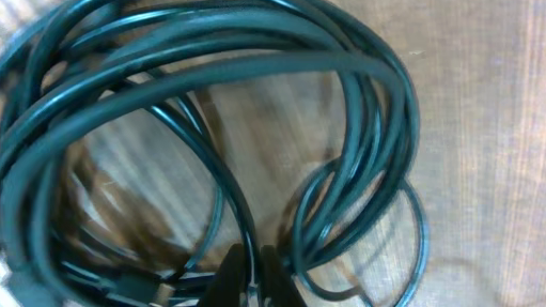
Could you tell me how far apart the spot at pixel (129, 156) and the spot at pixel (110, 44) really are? I get 0.034 m.
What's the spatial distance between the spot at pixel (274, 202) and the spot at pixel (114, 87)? Somewhere around 0.070 m.
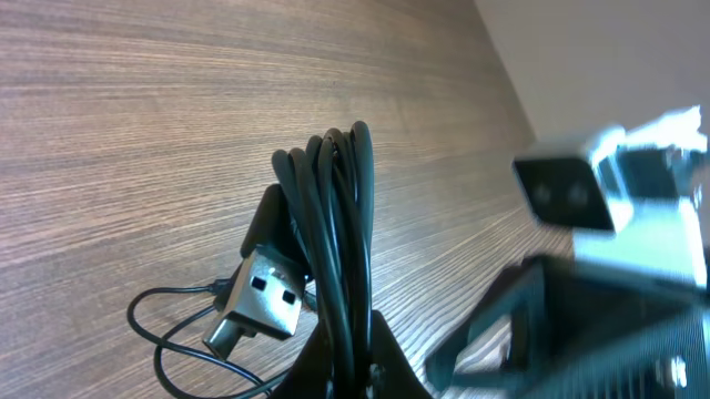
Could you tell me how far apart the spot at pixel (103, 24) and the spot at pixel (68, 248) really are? I get 0.174 m.
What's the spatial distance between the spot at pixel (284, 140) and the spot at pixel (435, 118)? Somewhere around 0.283 m.
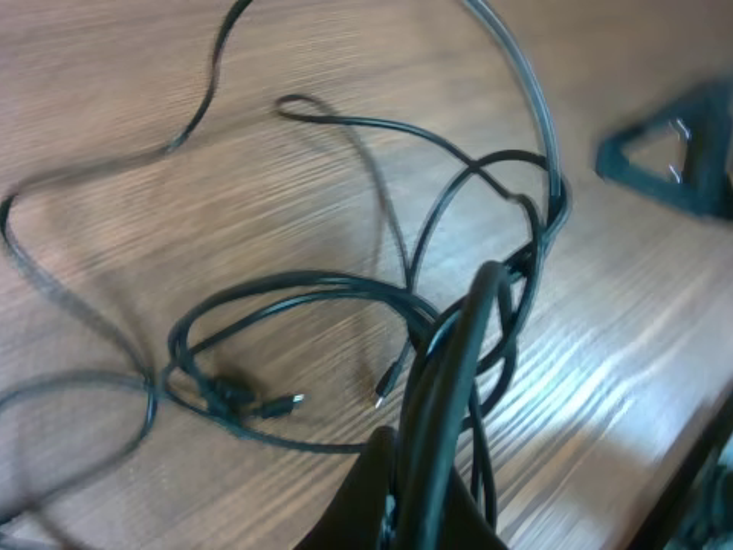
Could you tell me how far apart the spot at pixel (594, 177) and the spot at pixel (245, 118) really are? I get 0.300 m.
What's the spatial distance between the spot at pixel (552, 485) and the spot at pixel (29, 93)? Somewhere around 0.387 m.
